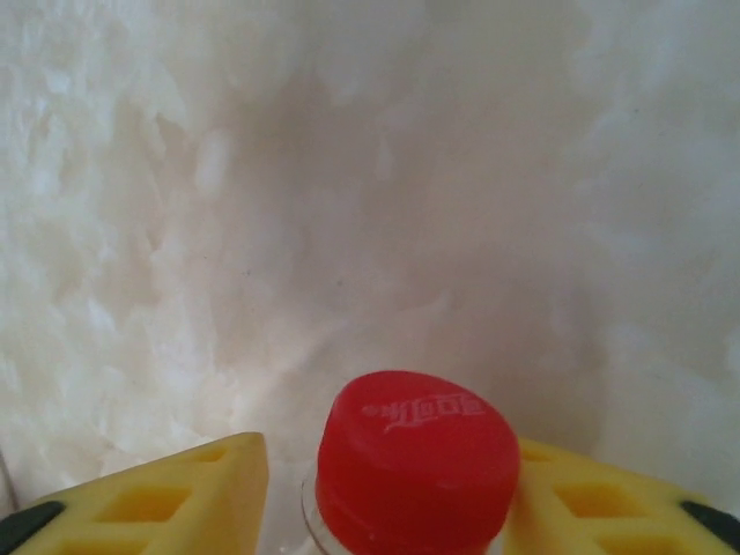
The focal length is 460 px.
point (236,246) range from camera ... 12.8 cm
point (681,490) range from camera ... 6.6 cm
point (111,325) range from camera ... 16.3 cm
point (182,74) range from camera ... 12.8 cm
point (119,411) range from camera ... 16.8 cm
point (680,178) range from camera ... 7.6 cm
